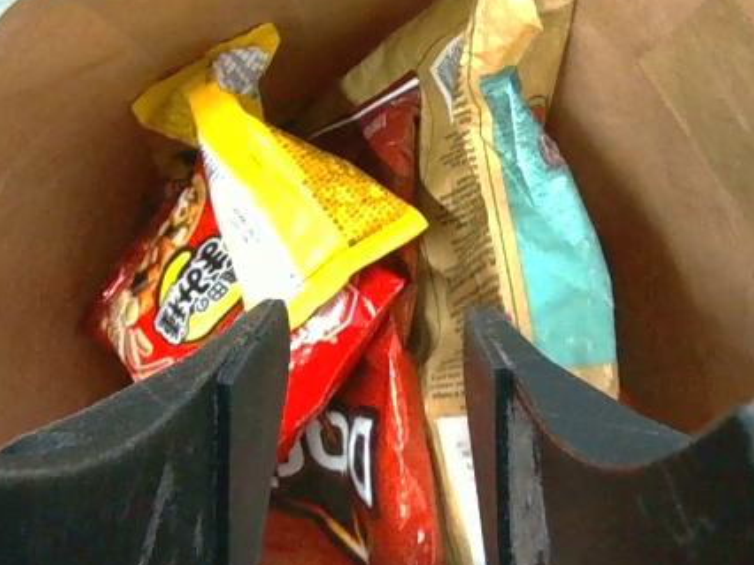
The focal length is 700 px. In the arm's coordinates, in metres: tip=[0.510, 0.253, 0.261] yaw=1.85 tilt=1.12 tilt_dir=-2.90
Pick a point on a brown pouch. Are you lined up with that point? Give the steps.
Brown pouch: pixel (514, 165)
Where the gripper would land if lowered straight down: (373, 340)
Error right in the picture ≈ 0.037 m
Error up in the picture ≈ 0.045 m
Picture right, in the arm's axes = (cos(yaw), sin(yaw)) = (cos(1.85), sin(1.85)) = (-0.276, 0.961)
Picture up, in the arm's axes = (-sin(yaw), cos(yaw)) = (-0.961, -0.276)
Move = error right × picture right + error up × picture up = 0.037 × (-0.276, 0.961) + 0.045 × (-0.961, -0.276) = (-0.053, 0.023) m
Target = tip + move = (0.510, 0.253) + (-0.053, 0.023) = (0.457, 0.276) m
Distance to move = √((-0.053)² + 0.023²) = 0.058 m
Lined up (within 0.02 m)? 0.058 ≥ 0.02, so no
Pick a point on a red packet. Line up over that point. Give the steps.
Red packet: pixel (354, 519)
Where the gripper would land if lowered straight down: (373, 340)
Error right in the picture ≈ -0.005 m
Error up in the picture ≈ -0.063 m
Picture right, in the arm's axes = (cos(yaw), sin(yaw)) = (cos(1.85), sin(1.85)) = (-0.276, 0.961)
Picture up, in the arm's axes = (-sin(yaw), cos(yaw)) = (-0.961, -0.276)
Move = error right × picture right + error up × picture up = -0.005 × (-0.276, 0.961) + (-0.063) × (-0.961, -0.276) = (0.062, 0.013) m
Target = tip + move = (0.510, 0.253) + (0.062, 0.013) = (0.572, 0.266) m
Distance to move = √(0.062² + 0.013²) = 0.063 m
Already lined up (within 0.02 m)? 0.063 ≥ 0.02, so no
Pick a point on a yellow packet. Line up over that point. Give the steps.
Yellow packet: pixel (275, 192)
Where the gripper would land if lowered straight down: (373, 340)
Error right in the picture ≈ -0.033 m
Error up in the picture ≈ 0.046 m
Picture right, in the arm's axes = (cos(yaw), sin(yaw)) = (cos(1.85), sin(1.85)) = (-0.276, 0.961)
Picture up, in the arm's axes = (-sin(yaw), cos(yaw)) = (-0.961, -0.276)
Move = error right × picture right + error up × picture up = -0.033 × (-0.276, 0.961) + 0.046 × (-0.961, -0.276) = (-0.035, -0.044) m
Target = tip + move = (0.510, 0.253) + (-0.035, -0.044) = (0.475, 0.209) m
Distance to move = √((-0.035)² + (-0.044)²) = 0.056 m
Already lined up (within 0.02 m)? 0.056 ≥ 0.02, so no
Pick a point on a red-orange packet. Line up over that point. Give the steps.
Red-orange packet: pixel (169, 280)
Where the gripper would land if lowered straight down: (373, 340)
Error right in the picture ≈ -0.075 m
Error up in the picture ≈ 0.022 m
Picture right, in the arm's axes = (cos(yaw), sin(yaw)) = (cos(1.85), sin(1.85)) = (-0.276, 0.961)
Picture up, in the arm's axes = (-sin(yaw), cos(yaw)) = (-0.961, -0.276)
Move = error right × picture right + error up × picture up = -0.075 × (-0.276, 0.961) + 0.022 × (-0.961, -0.276) = (0.000, -0.078) m
Target = tip + move = (0.510, 0.253) + (0.000, -0.078) = (0.510, 0.175) m
Distance to move = √(0.000² + (-0.078)²) = 0.078 m
Already lined up (within 0.02 m)? 0.078 ≥ 0.02, so no
